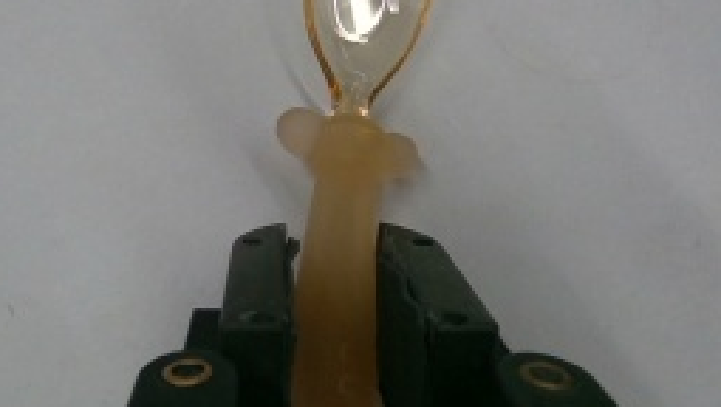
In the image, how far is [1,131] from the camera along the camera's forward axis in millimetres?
116

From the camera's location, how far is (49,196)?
11.2 centimetres

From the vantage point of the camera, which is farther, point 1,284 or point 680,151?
point 680,151

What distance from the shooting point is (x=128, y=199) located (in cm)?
11.4

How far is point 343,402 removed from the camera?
0.081 m

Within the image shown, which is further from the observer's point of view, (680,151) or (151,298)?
(680,151)

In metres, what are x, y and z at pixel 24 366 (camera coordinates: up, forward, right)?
(-0.029, 0.099, -0.059)

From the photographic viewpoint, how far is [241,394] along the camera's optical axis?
0.228 ft

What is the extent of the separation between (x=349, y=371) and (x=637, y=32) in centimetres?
10.2

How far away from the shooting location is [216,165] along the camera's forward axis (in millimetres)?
119

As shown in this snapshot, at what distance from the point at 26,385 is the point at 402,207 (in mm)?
73

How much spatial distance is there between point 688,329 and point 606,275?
16 mm

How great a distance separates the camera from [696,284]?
121 mm

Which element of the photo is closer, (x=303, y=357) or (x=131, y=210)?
(x=303, y=357)

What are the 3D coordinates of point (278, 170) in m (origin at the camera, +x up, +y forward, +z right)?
(0.006, 0.119, -0.016)

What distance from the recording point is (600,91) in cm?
13.5

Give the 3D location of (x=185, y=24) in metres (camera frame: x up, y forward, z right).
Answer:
(0.039, 0.130, -0.038)

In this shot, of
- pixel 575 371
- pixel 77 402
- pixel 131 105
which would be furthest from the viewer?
pixel 131 105

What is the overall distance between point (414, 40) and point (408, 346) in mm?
72

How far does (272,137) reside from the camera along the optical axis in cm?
12.2

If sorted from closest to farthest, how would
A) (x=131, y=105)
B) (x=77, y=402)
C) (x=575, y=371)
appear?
(x=575, y=371) → (x=77, y=402) → (x=131, y=105)
